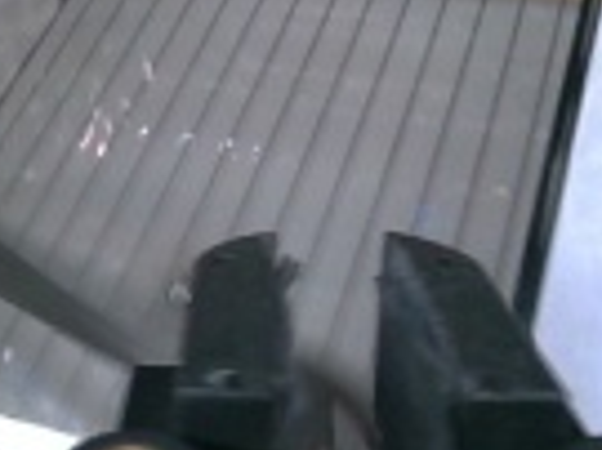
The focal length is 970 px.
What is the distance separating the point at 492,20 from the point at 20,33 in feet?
0.43

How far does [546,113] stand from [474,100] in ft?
0.06

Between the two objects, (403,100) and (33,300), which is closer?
(33,300)

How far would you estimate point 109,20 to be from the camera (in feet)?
0.93

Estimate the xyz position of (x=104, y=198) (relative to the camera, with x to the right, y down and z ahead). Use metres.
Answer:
(-0.050, -0.007, 0.241)

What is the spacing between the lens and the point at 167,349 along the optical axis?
0.21 m

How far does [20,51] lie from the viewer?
27.2 cm

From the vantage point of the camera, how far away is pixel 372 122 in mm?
248

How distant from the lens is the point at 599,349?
200 mm

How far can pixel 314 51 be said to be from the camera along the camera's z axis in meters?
0.27

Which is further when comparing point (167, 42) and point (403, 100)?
point (167, 42)

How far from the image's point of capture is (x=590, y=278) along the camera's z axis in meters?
0.21

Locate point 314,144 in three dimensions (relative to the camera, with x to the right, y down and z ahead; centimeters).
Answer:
(0.3, -2.0, 24.6)

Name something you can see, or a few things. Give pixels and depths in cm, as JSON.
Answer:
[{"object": "fork", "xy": [24, 282], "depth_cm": 22.8}]

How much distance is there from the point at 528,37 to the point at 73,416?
151 mm

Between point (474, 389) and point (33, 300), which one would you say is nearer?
point (474, 389)

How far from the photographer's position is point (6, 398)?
0.688 feet
